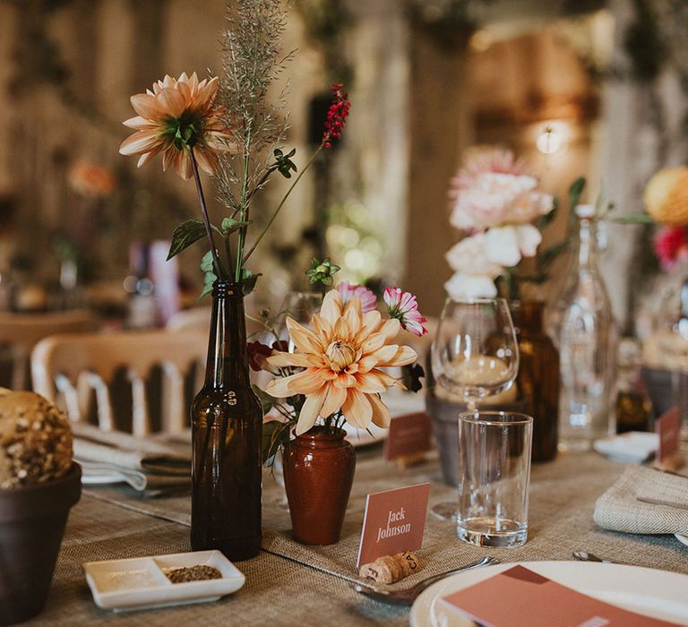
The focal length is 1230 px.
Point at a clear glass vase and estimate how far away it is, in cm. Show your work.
Pixel: (585, 343)
Endpoints: (583, 449), (587, 205)
Size in pixels = √((587 - 583)² + (449 - 205)²) = 244 px
Actual size ≈ 30.4 cm
Depth = focal length × actual size / size in pixels = 1230 × 30.4 / 244 = 153.2 cm
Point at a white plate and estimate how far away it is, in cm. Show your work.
Pixel: (155, 583)
Endpoints: (89, 585), (243, 576)
Size in pixels = √((243 - 89)² + (585 - 576)²) = 154 px
Actual size ≈ 11.3 cm
Depth = focal length × actual size / size in pixels = 1230 × 11.3 / 154 = 90.3 cm
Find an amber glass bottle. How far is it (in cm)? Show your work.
Pixel: (226, 437)
Endpoints: (228, 284), (228, 558)
Size in pixels = 558 - 284 = 274 px
Actual size ≈ 21.9 cm
Depth = focal length × actual size / size in pixels = 1230 × 21.9 / 274 = 98.3 cm
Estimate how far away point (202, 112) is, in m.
0.977
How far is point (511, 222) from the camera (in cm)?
133.1
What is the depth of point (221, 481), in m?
0.985
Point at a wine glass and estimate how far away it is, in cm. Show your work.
Pixel: (474, 357)
Endpoints: (447, 519), (483, 298)
Size in pixels = √((483 - 447)² + (519 - 298)²) = 224 px
Actual size ≈ 21.7 cm
Depth = focal length × actual size / size in pixels = 1230 × 21.7 / 224 = 119.2 cm
